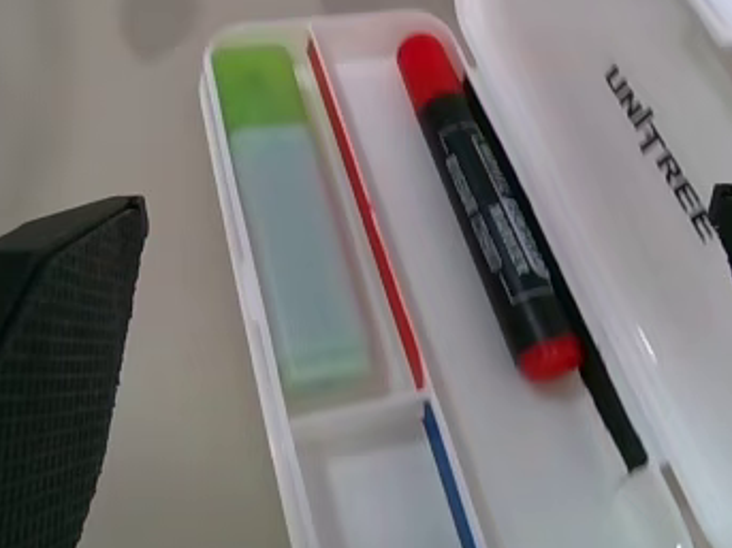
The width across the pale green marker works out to 1.0 inches.
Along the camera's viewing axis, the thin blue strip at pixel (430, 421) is 8.4 inches out.
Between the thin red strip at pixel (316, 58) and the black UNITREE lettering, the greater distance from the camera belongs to the thin red strip.
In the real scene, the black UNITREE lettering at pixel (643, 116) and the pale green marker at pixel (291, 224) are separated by 4.0 inches, point to point.
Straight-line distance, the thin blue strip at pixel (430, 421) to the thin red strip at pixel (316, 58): 4.9 inches.
